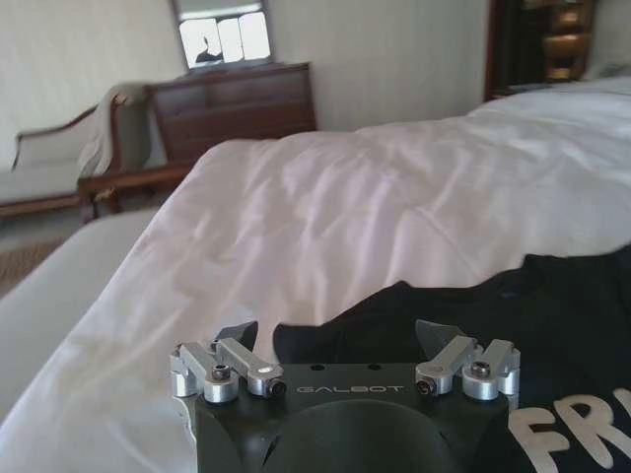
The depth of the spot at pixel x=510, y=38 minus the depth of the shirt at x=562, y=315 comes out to nine feet.
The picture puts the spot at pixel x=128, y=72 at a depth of ten feet.
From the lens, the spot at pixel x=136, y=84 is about nine feet away.
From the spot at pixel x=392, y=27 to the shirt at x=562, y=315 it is eleven feet.
